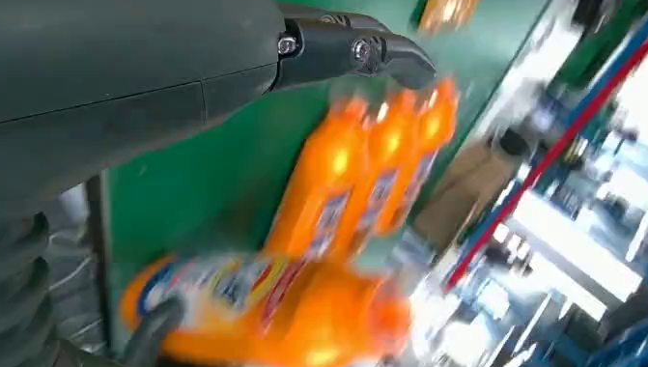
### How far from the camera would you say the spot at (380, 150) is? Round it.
19 in.

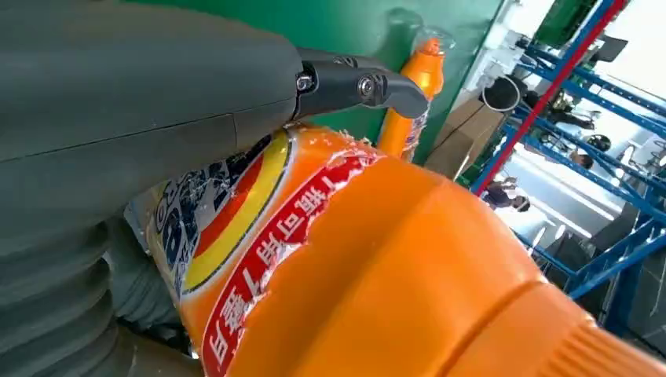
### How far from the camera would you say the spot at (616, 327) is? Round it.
144 in.

